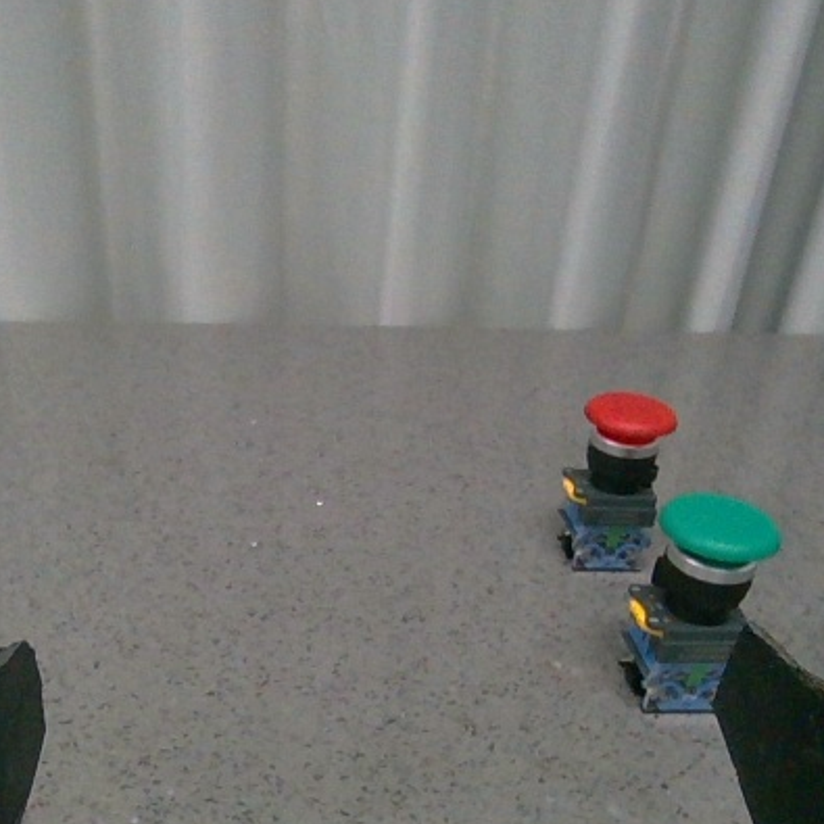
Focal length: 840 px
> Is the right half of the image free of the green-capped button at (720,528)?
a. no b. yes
a
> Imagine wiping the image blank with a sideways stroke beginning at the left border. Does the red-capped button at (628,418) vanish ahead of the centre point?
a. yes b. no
b
